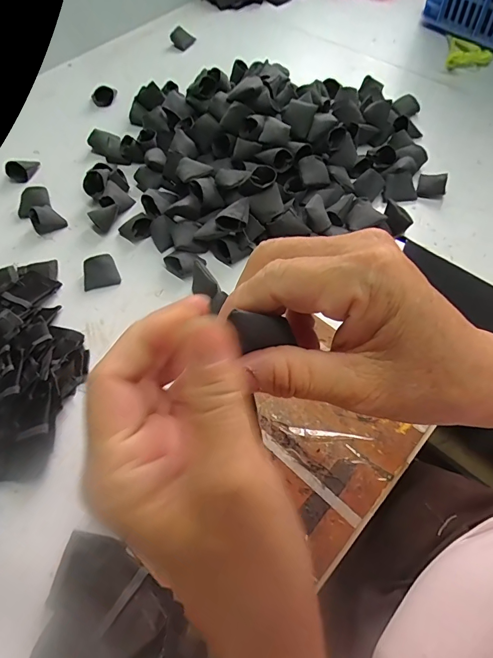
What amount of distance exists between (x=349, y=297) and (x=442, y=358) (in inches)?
1.60

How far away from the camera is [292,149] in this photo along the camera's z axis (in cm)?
50.3

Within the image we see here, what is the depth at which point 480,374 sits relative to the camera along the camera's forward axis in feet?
0.472

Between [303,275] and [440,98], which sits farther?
[440,98]

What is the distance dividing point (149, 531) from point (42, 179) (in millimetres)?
600

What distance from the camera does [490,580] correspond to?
27.5 cm

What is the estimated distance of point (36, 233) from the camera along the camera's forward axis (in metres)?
0.524

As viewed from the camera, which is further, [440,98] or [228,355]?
[440,98]

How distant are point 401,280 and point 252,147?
43.5 centimetres

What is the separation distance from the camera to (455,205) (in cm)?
51.4

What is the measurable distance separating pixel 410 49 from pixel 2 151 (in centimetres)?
70.5

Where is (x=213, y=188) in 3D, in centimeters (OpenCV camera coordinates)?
(-4.0, -17.3, 49.0)

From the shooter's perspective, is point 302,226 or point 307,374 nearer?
point 307,374

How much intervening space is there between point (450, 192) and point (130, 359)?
20.60 inches

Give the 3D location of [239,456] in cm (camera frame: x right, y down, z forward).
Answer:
(-0.2, 3.9, 12.2)

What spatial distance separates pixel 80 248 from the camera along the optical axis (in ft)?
1.659

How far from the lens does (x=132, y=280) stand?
475 mm

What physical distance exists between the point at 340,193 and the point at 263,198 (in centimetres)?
11.1

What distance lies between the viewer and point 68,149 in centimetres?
61.4

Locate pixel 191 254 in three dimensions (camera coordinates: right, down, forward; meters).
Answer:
(-0.066, -0.089, 0.476)

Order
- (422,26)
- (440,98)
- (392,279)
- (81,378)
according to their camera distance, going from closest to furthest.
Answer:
(392,279), (81,378), (440,98), (422,26)

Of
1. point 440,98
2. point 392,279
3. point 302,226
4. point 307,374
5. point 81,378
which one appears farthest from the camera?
point 440,98

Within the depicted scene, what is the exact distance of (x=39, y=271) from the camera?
476mm
